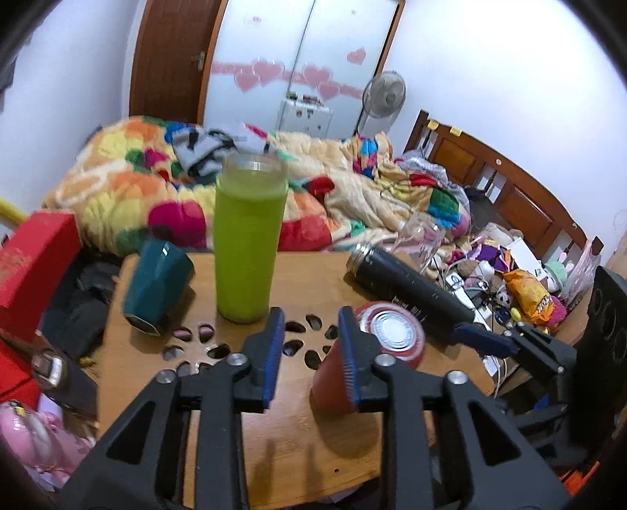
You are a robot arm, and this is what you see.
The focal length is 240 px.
Query: i need the depth for the teal cup
(Unit: mm) Number only.
Result: 209
